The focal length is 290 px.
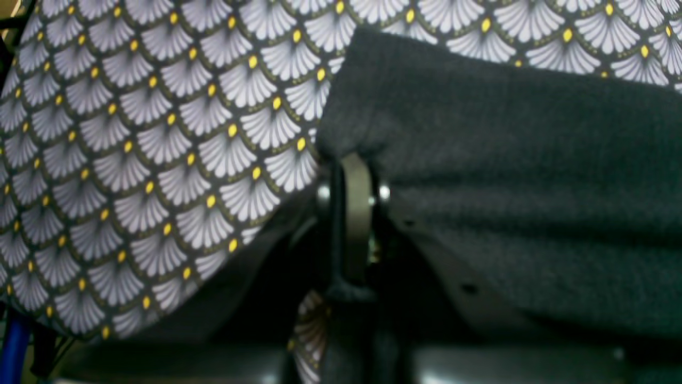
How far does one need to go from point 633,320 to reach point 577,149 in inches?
2.77

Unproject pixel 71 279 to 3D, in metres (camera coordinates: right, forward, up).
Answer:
(-0.154, 0.160, -0.047)

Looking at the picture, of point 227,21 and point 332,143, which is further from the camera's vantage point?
point 227,21

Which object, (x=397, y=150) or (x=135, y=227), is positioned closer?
(x=397, y=150)

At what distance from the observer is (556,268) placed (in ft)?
0.391

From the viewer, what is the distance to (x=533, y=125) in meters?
0.127

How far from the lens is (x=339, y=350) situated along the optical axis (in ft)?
0.409

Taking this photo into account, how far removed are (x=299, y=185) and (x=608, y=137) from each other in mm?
139

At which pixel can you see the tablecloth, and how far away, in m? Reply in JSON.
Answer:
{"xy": [149, 160], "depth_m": 0.162}

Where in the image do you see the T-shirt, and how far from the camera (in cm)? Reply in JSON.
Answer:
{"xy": [506, 176], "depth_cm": 12.6}

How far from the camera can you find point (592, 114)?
0.405 ft

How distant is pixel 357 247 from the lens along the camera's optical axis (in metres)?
0.098

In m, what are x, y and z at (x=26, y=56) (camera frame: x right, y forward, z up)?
(-0.207, 0.182, 0.090)

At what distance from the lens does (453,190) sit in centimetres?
12.8

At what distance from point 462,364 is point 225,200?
14.3cm

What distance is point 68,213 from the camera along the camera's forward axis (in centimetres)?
16.5

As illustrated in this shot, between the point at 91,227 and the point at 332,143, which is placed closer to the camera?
the point at 332,143

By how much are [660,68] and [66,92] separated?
0.324 meters

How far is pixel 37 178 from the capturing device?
17.0 centimetres
